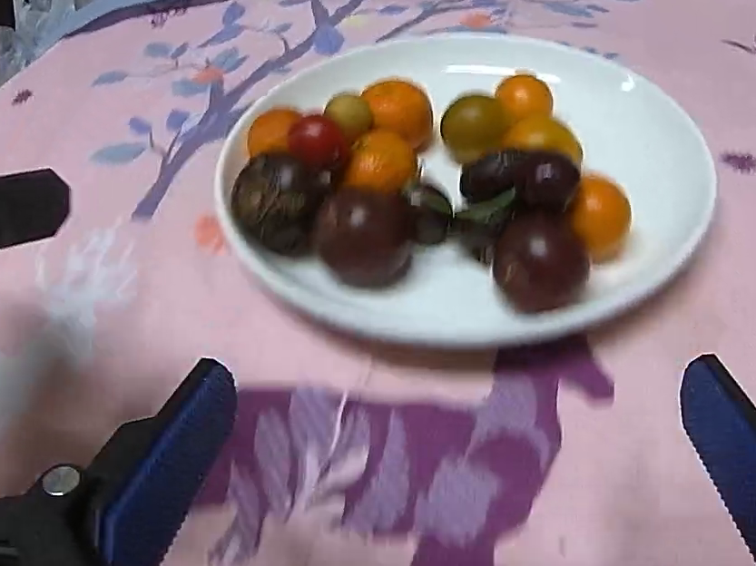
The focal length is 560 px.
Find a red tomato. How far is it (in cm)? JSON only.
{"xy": [319, 138], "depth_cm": 24.8}
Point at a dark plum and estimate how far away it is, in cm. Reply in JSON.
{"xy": [545, 179], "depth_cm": 22.2}
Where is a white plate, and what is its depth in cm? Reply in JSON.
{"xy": [657, 142], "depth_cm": 30.7}
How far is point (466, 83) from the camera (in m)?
0.367
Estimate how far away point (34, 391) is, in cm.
19.8
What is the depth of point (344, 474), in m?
0.183
